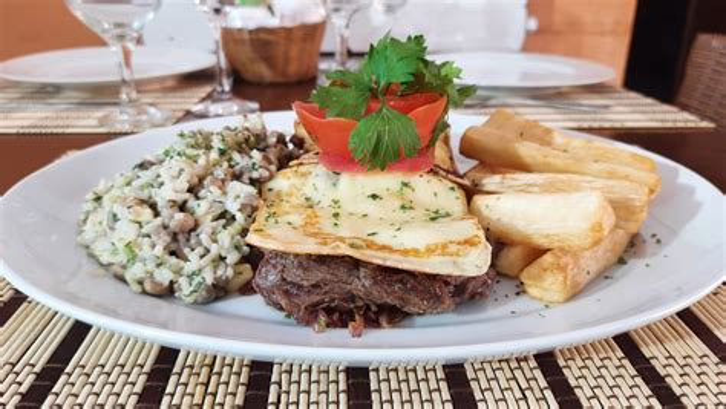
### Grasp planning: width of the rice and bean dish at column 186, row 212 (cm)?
About 8 cm

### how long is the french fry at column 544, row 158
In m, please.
About 0.12 m

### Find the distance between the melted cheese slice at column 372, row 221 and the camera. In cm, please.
About 52 cm

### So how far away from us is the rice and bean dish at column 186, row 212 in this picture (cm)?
About 56 cm

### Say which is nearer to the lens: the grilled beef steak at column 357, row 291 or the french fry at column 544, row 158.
The grilled beef steak

